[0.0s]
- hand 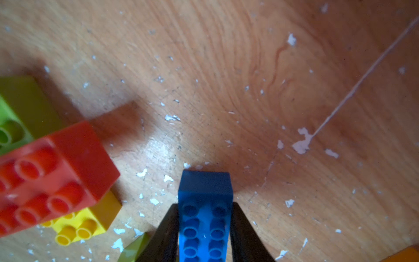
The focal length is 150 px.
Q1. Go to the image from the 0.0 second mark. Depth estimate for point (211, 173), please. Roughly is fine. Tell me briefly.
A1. Its depth is about 99 millimeters.

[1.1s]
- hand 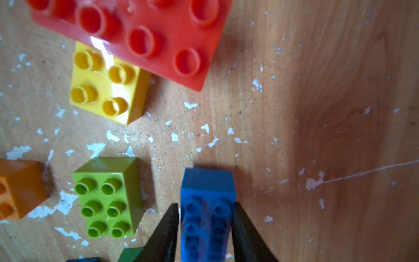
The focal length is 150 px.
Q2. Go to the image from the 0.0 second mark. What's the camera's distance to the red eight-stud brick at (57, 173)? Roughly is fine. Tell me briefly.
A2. Its depth is about 58 millimeters.

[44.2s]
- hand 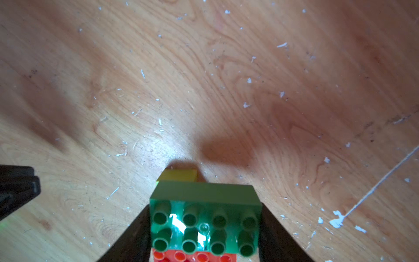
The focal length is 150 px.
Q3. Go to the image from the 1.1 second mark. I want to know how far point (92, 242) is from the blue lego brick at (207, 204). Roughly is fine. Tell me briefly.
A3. About 125 millimeters apart.

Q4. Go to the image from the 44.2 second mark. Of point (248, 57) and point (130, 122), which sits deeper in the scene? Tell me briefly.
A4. That's point (130, 122).

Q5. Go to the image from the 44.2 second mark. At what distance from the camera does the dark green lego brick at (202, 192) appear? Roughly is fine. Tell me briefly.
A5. 82 millimeters.

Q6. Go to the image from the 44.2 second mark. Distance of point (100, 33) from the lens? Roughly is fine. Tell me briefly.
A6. The depth is 121 millimeters.

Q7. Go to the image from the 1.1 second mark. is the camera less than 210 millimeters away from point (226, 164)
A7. yes

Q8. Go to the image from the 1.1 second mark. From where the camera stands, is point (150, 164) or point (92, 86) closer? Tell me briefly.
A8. Point (92, 86) sits closer.

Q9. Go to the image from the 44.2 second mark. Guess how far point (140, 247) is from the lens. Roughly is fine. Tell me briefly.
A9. Roughly 66 millimeters.

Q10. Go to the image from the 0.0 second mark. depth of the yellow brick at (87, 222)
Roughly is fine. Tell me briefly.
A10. 92 millimeters.

